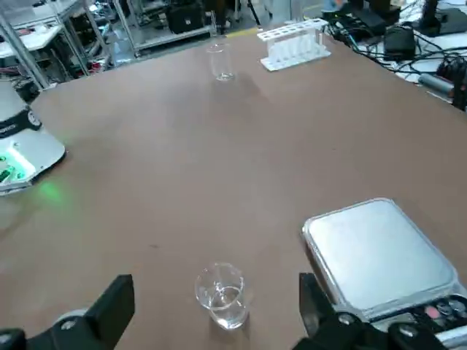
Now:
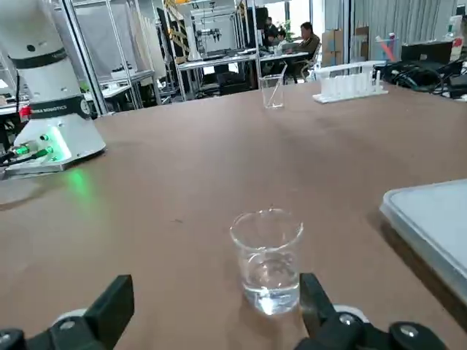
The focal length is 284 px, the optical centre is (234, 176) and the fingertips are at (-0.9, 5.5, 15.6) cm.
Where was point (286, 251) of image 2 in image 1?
[236, 287]
